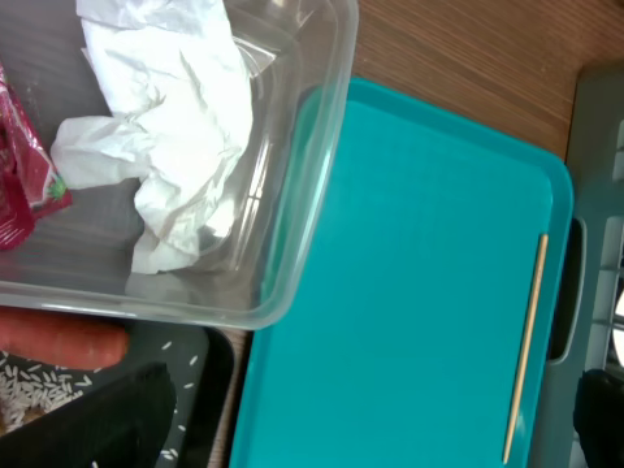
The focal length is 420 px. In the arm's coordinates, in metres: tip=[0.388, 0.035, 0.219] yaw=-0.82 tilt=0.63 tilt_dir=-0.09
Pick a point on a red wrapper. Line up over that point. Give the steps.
Red wrapper: pixel (12, 186)
Spot straight below the gripper: (219, 267)
Offset right in the picture ≈ -0.105 m
Offset up in the picture ≈ 0.050 m
Picture right, in the arm's axes = (cos(yaw), sin(yaw)) = (cos(-0.82), sin(-0.82)) = (0.682, -0.731)
Picture up, in the arm's axes = (-sin(yaw), cos(yaw)) = (0.731, 0.682)
Move = offset right * picture right + offset up * picture up = -0.105 * (0.682, -0.731) + 0.050 * (0.731, 0.682) = (-0.035, 0.111) m
New position = tip + move = (0.388, 0.035) + (-0.035, 0.111) = (0.353, 0.146) m
Distance to move = sqrt((-0.035)^2 + 0.111^2) = 0.116 m
Lined up before the move (within 0.02 m)? 0.116 >= 0.02, so no
